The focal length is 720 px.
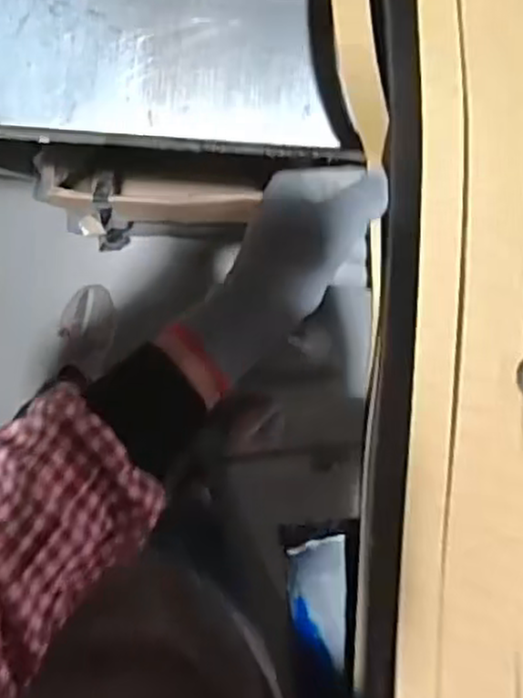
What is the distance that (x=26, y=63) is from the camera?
0.447m

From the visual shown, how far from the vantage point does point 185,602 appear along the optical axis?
26.13 inches

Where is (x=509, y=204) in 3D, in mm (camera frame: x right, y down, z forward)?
(126, -76, 378)

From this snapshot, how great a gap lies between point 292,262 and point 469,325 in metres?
0.091

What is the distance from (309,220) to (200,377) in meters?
0.100

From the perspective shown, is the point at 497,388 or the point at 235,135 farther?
the point at 235,135

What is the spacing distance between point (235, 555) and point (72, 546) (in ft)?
1.788

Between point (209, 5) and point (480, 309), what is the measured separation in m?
0.260

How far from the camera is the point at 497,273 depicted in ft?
1.255

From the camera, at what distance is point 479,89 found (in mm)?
355

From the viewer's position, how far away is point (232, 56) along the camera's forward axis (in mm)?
458

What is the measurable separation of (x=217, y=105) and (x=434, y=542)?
11.12 inches

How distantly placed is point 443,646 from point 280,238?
217 mm

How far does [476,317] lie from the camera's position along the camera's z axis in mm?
380

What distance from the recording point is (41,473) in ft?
1.102

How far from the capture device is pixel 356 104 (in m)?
0.402

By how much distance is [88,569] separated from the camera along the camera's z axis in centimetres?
37.1

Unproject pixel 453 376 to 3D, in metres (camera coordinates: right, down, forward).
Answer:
(0.093, 0.008, 0.384)

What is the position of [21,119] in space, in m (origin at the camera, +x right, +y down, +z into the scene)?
(-0.162, -0.153, 0.452)
